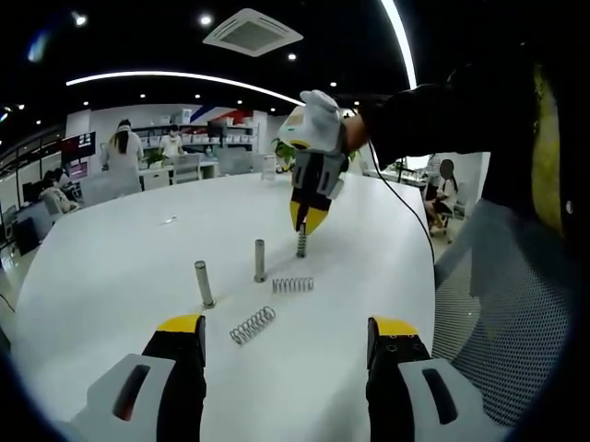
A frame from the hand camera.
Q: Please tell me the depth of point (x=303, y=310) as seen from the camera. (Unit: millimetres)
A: That's 209 mm.
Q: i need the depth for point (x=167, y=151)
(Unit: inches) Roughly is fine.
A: 123 in, roughly.
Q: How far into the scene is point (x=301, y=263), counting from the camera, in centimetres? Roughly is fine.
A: 30 cm or so.
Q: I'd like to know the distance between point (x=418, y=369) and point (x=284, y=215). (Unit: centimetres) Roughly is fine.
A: That's roughly 48 cm.
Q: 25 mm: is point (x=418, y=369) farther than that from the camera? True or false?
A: true
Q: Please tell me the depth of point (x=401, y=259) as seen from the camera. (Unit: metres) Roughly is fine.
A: 0.32 m.
